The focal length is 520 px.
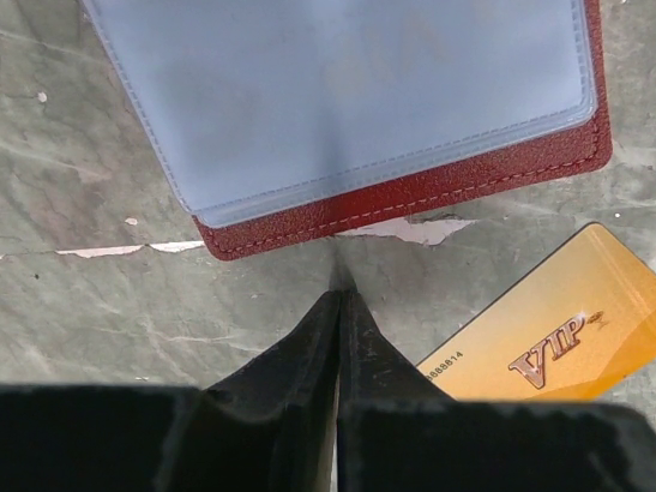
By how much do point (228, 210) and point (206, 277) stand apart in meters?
0.03

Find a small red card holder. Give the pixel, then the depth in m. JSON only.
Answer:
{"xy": [433, 190], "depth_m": 0.127}

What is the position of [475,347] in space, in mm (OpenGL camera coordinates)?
(46, -31, -157)

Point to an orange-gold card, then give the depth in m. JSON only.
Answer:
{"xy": [576, 328], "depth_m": 0.150}

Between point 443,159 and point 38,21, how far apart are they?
0.10m

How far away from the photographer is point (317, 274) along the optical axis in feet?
0.48

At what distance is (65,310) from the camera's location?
0.530 feet

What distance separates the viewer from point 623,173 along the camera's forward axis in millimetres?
125

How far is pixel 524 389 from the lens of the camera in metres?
0.16

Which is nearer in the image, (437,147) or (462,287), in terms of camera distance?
(437,147)

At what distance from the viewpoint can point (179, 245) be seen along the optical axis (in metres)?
0.15

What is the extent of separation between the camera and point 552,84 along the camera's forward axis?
0.10m

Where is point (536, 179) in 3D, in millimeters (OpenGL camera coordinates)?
(52, 17, -125)

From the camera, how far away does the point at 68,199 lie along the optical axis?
142 mm

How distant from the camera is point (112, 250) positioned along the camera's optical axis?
0.15m

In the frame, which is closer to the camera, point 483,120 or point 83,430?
point 83,430

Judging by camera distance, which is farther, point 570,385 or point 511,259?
point 570,385

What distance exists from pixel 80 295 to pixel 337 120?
97mm

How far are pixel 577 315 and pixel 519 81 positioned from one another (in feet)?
0.25
